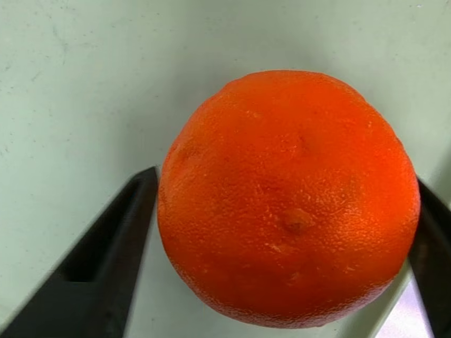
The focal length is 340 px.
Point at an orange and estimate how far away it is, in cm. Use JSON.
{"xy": [288, 211], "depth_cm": 6.6}
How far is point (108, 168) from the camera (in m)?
0.147
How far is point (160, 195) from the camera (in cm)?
8.3
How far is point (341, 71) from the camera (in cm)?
13.6
